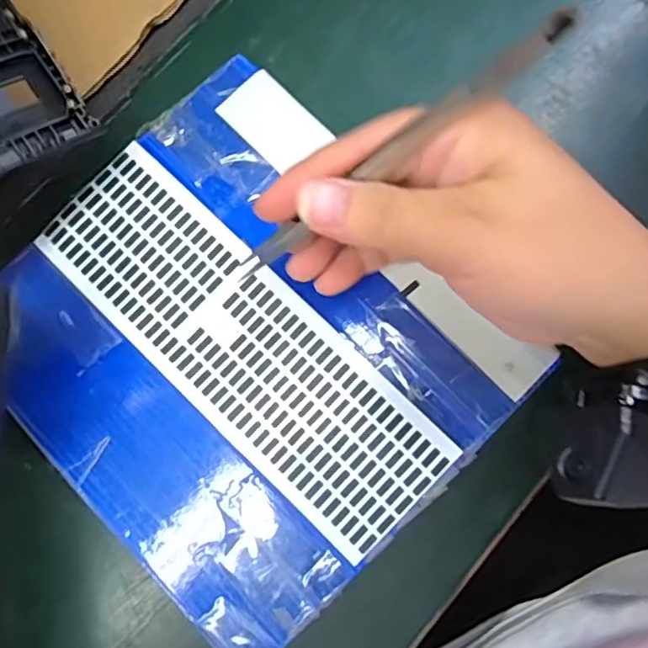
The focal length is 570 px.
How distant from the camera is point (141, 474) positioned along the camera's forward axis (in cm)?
24.4

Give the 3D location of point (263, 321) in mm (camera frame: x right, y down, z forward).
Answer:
(-26, -1, 250)

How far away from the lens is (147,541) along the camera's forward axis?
9.45 inches

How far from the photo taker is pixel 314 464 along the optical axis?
0.24 m

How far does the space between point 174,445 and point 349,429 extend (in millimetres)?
76

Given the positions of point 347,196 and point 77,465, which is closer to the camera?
point 347,196

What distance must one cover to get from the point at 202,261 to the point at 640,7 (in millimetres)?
251

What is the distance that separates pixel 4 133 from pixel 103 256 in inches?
2.50

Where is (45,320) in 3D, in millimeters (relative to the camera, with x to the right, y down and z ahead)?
(-125, -2, 255)

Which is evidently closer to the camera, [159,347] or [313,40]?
[159,347]

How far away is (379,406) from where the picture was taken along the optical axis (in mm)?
242

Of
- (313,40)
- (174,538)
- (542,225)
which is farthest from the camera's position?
(313,40)

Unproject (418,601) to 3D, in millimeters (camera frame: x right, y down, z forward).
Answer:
(42, 122, 250)

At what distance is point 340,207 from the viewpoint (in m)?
0.17

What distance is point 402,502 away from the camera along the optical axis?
23.7 cm

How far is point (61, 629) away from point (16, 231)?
182mm

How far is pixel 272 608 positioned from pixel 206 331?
0.392ft

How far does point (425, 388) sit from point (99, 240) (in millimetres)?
160

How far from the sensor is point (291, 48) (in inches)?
10.91

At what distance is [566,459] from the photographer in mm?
182

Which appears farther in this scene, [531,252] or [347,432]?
[347,432]

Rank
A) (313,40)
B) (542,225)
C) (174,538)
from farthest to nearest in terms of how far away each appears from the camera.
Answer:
(313,40) > (174,538) > (542,225)

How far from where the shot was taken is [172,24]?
28.2 cm
